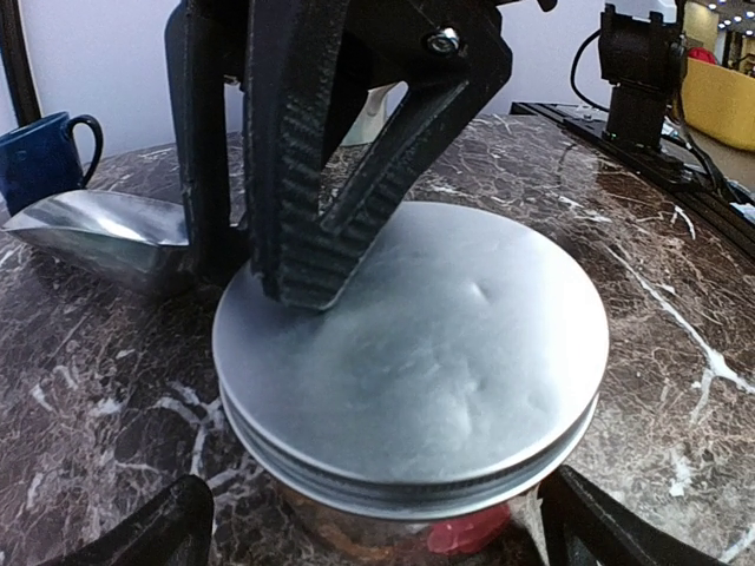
gripper tip distance to the blue mug (mm) = 361
